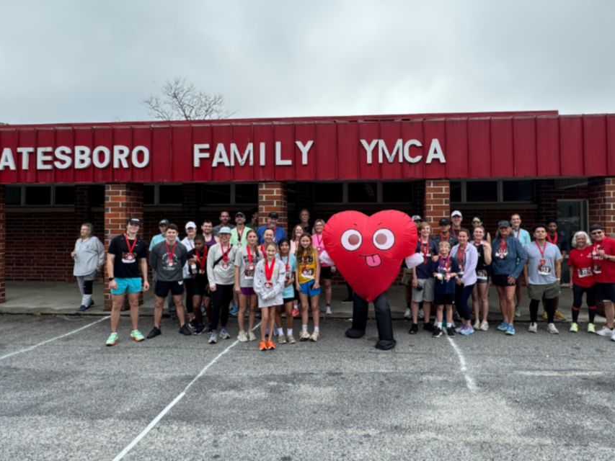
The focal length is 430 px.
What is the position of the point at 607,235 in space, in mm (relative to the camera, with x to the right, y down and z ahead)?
(5174, 93, 7587)

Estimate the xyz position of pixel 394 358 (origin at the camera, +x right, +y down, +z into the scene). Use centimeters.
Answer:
(107, 158, 539)

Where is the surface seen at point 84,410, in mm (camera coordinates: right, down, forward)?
(-2038, 1644, 3924)

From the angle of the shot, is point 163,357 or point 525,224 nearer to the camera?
point 163,357

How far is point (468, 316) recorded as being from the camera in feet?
21.3

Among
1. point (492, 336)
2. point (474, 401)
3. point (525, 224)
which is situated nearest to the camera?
point (474, 401)

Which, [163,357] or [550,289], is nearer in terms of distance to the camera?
[163,357]

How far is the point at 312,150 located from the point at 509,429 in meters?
5.61

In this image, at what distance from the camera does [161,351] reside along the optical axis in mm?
5713

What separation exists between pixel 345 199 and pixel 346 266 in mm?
5913

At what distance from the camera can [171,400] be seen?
13.6 feet

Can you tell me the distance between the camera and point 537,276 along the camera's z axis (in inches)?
261

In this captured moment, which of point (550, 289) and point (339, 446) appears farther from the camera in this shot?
point (550, 289)

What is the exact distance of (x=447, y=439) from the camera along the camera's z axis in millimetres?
3432

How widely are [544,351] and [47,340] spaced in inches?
274

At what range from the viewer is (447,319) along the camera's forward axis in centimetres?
648

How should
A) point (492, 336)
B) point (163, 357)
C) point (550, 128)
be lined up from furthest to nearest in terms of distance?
point (550, 128), point (492, 336), point (163, 357)

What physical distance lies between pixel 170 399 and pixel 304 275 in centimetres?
264

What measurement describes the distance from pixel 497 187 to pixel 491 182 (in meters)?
0.21

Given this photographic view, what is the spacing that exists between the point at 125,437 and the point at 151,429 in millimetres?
207

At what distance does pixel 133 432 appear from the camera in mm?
3502

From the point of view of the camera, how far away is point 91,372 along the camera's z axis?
4918mm

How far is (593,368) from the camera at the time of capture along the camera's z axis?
16.5ft
